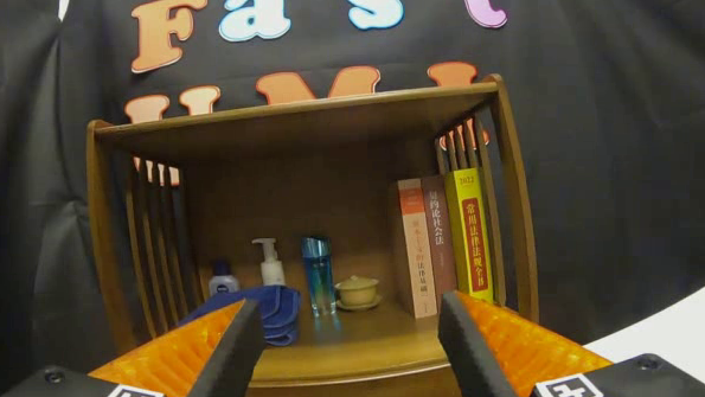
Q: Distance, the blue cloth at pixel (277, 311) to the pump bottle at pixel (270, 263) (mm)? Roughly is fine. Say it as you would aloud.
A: One hundred ninety-five millimetres.
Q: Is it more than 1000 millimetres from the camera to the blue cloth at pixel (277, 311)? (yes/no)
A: No.
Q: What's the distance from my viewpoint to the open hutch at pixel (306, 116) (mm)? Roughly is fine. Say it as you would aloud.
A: Five hundred fifty-five millimetres.
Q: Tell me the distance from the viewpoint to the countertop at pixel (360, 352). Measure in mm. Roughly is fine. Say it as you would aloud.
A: Five hundred seventy-five millimetres.
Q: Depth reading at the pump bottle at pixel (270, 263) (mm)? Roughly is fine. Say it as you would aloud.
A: Eight hundred thirty millimetres.
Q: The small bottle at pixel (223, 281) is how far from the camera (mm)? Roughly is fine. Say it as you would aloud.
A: Eight hundred eight millimetres.
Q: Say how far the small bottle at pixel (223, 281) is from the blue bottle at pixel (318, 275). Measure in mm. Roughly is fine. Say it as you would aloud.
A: Two hundred nine millimetres.
